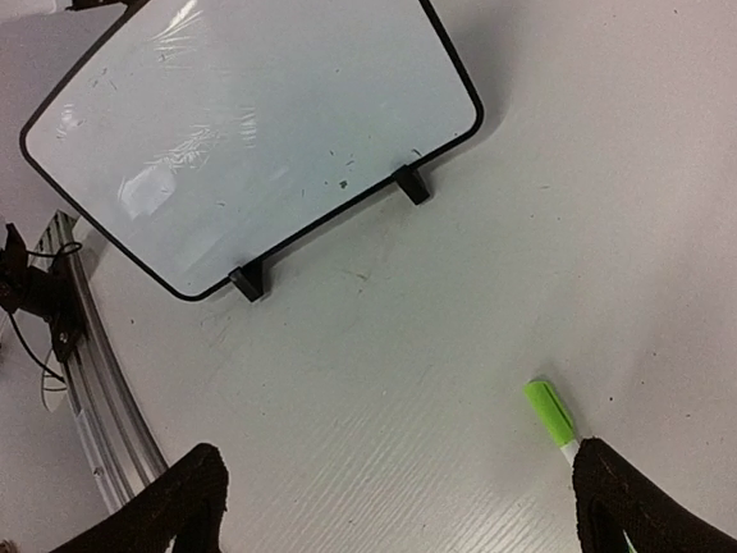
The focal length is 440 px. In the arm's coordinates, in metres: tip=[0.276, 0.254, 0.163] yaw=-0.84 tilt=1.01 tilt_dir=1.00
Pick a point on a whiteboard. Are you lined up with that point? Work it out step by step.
Whiteboard: pixel (265, 91)
Where the gripper would land, going straight down: (515, 459)
Offset right in the picture ~ -0.108 m
Offset up in the picture ~ 0.210 m
Picture right, in the arm's axes = (cos(yaw), sin(yaw)) = (cos(-0.84), sin(-0.84)) = (0.667, -0.745)
Picture up, in the arm's axes = (-sin(yaw), cos(yaw)) = (0.745, 0.667)
Move = offset right * picture right + offset up * picture up = -0.108 * (0.667, -0.745) + 0.210 * (0.745, 0.667) = (0.084, 0.221) m
Goal = tip + move = (0.276, 0.254) + (0.084, 0.221) = (0.360, 0.475) m
Length of the move = sqrt(0.084**2 + 0.221**2) = 0.236 m
Lined up (within 0.02 m)? 0.236 >= 0.02, so no
